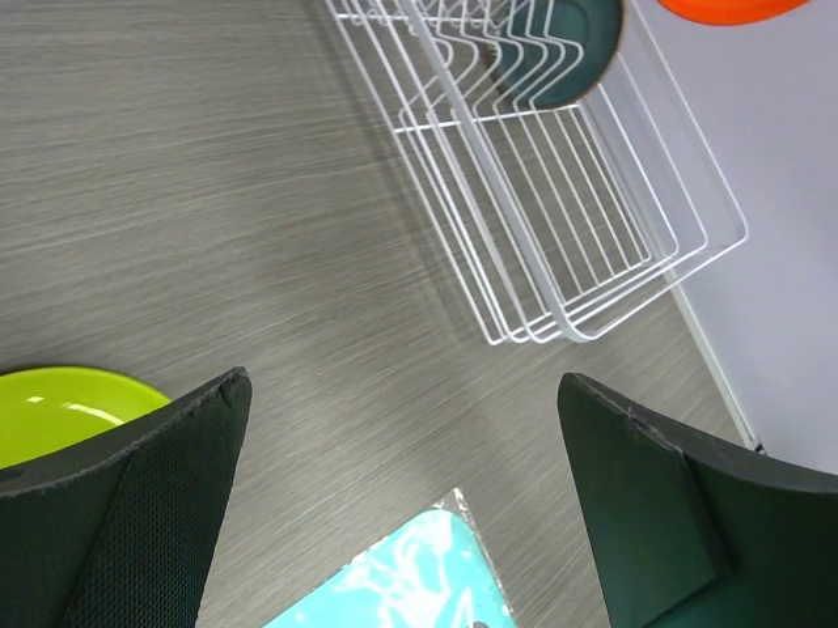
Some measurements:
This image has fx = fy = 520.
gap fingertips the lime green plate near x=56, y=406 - 215 mm
